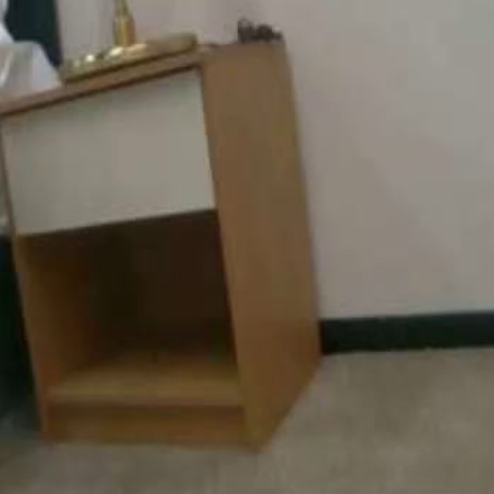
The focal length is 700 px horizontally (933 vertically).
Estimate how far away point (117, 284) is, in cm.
136.0
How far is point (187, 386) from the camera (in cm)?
108.4
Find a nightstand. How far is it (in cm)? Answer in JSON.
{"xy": [154, 175], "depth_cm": 100.0}
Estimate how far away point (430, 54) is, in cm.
112.6
